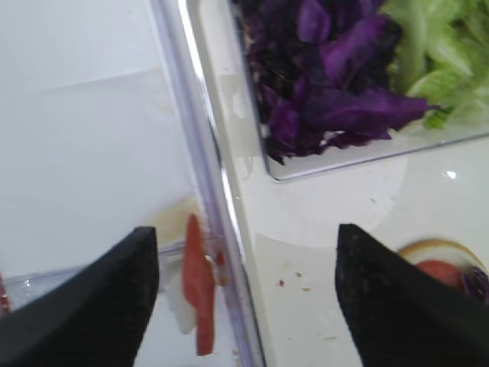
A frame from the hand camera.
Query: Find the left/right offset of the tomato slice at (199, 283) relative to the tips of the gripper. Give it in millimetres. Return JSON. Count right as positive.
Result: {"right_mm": -29}
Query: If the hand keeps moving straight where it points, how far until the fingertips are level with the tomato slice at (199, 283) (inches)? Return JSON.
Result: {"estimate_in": 3.6}
